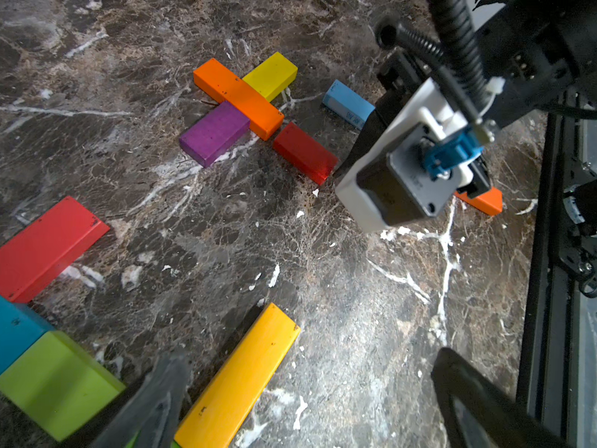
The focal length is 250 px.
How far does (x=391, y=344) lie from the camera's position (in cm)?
21.7

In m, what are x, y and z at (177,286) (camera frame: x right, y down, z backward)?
(-0.089, 0.043, -0.189)

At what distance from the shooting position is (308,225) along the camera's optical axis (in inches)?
9.15

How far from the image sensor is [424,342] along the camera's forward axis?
0.741ft

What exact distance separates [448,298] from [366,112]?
20.3 cm

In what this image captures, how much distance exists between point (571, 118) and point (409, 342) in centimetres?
52.2

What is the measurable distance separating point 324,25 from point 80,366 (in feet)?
1.340

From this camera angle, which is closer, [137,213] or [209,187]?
[137,213]

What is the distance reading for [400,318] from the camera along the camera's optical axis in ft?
0.745

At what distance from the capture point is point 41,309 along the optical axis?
165mm

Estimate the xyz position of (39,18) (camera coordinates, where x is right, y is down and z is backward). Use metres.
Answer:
(-0.232, -0.173, -0.227)

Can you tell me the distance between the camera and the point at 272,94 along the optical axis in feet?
0.842

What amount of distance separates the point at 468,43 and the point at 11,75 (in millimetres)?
318

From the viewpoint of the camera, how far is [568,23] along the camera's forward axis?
0.113 meters

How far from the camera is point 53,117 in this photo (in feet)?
0.667

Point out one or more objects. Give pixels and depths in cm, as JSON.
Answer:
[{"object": "light blue block", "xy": [347, 103], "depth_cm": 27.6}, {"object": "green block", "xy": [56, 381], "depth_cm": 14.5}, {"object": "long yellow bar", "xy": [236, 376], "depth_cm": 16.7}, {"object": "long red bar", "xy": [40, 249], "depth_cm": 16.2}]

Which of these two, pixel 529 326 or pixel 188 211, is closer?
pixel 188 211

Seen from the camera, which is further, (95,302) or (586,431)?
(586,431)
